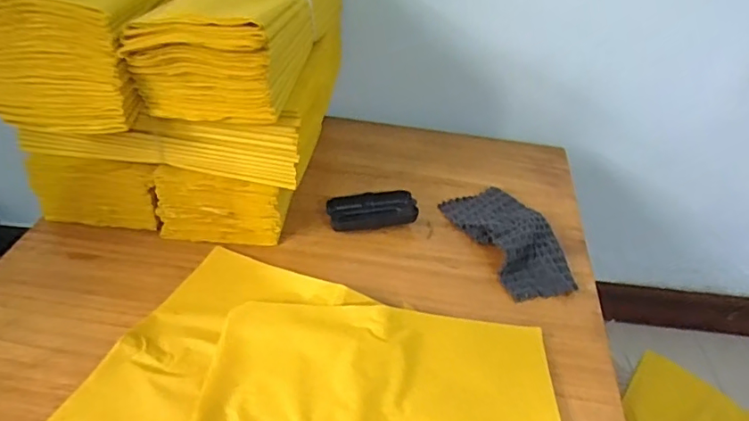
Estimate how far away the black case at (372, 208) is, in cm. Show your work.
Edge pixels: (327, 214), (418, 207)
True size ~ 11.6 cm
Size in the image = sqrt((418 - 327)**2 + (214 - 207)**2) = 91 px
Focal length ~ 520 px
Distance from the camera = focal length * true size / size in the image = 520 * 11.6 / 91 = 66.3 cm
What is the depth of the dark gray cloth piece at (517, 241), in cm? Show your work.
Edge pixels: (480, 192), (566, 295)
True size ~ 16.4 cm
Size in the image = sqrt((566 - 480)**2 + (295 - 192)**2) = 134 px
Distance from the camera = focal length * true size / size in the image = 520 * 16.4 / 134 = 63.6 cm
